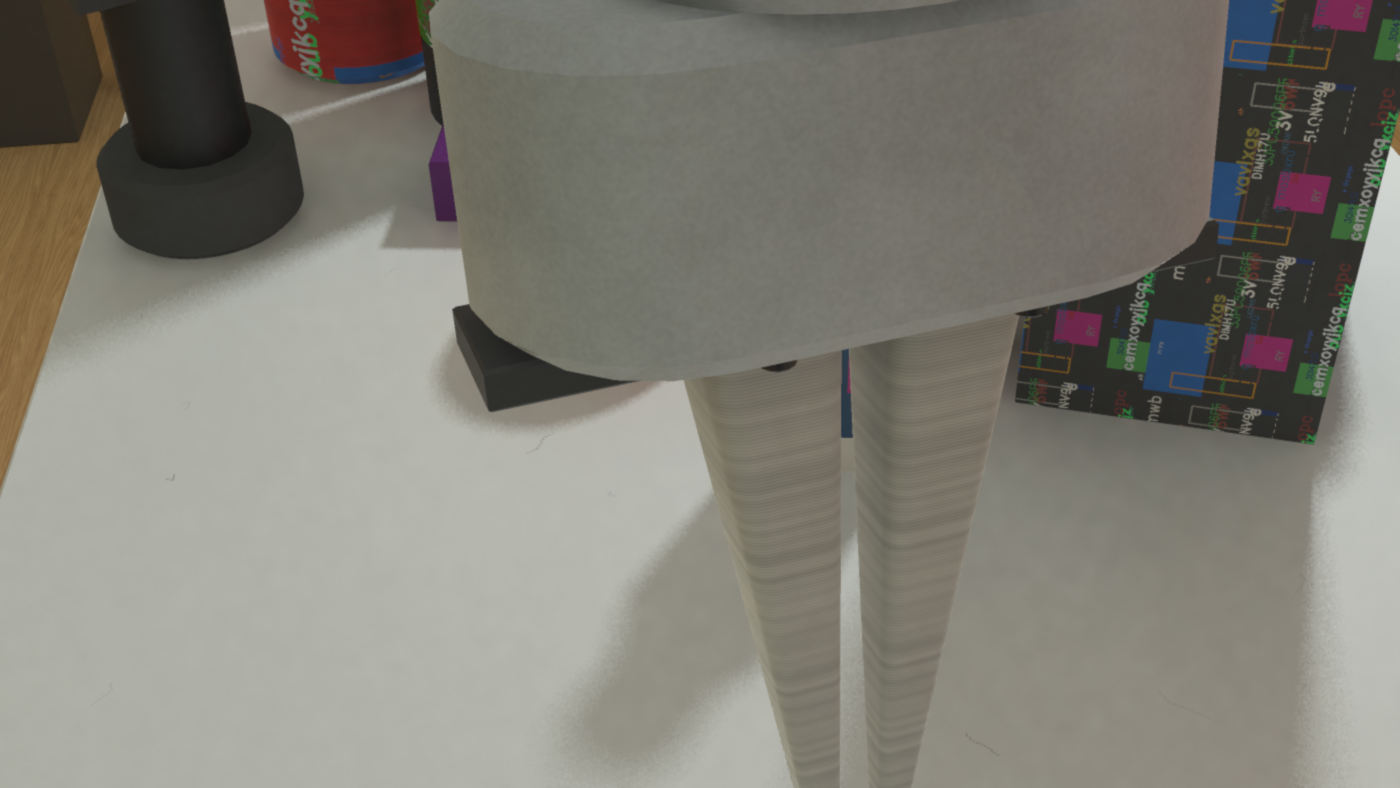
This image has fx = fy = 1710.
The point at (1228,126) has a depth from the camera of 53 centimeters.
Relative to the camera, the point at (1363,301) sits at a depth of 66 centimeters.
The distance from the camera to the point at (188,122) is 68 centimeters.
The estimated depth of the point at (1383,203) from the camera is 72 centimeters.
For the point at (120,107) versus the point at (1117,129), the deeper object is the point at (120,107).
